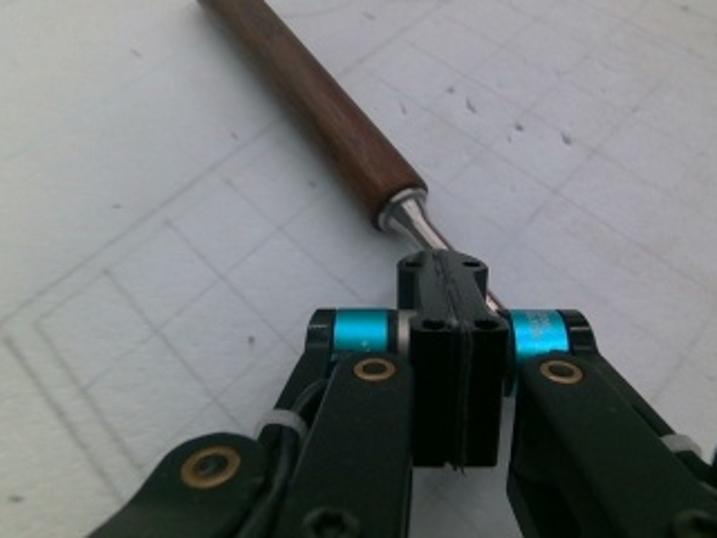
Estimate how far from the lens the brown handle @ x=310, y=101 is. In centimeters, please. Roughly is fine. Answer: approx. 14 cm
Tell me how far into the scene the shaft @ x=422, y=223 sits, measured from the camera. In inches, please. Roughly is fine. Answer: approx. 4 in
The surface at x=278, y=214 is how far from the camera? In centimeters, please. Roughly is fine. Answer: approx. 13 cm
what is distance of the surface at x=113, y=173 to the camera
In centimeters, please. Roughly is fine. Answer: approx. 15 cm
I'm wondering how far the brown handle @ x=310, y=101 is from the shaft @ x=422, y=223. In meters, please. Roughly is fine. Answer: approx. 0.05 m
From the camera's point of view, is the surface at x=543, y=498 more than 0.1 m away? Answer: nope
